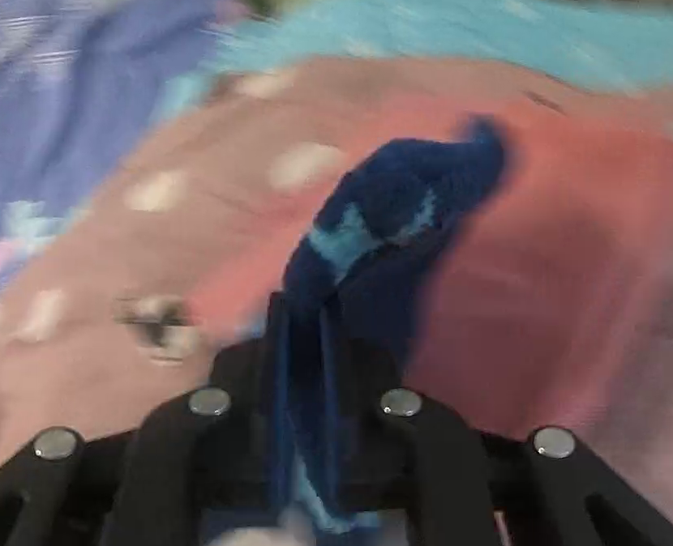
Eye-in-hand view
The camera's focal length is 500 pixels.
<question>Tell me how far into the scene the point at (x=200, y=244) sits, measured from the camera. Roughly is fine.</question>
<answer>47 cm</answer>
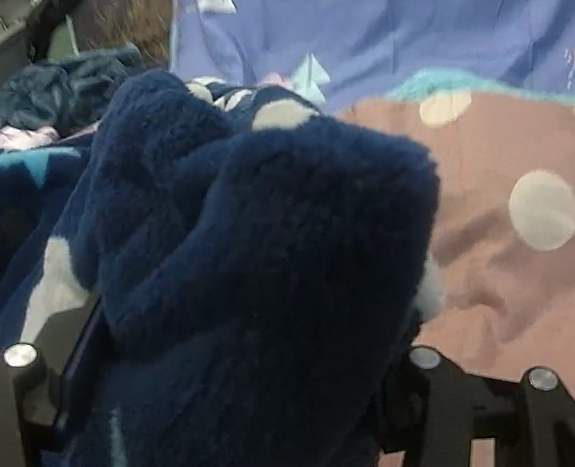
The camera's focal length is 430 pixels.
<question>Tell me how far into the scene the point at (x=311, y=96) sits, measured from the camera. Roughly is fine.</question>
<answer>71 cm</answer>
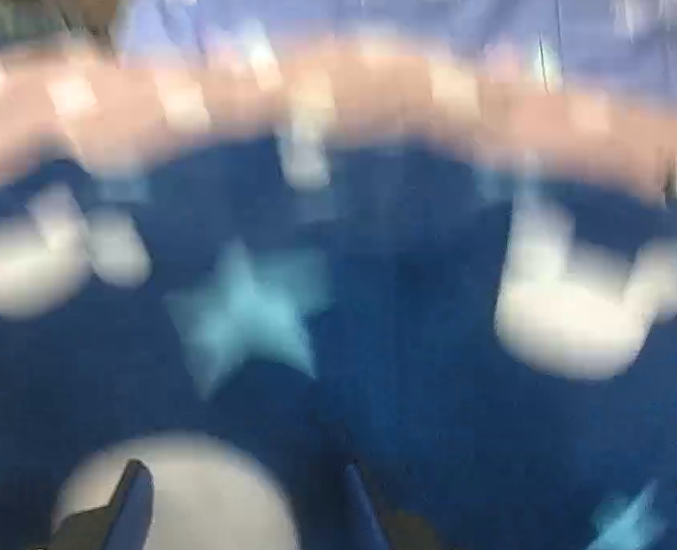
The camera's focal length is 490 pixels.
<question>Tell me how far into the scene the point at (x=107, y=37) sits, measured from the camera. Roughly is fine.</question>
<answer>104 cm</answer>
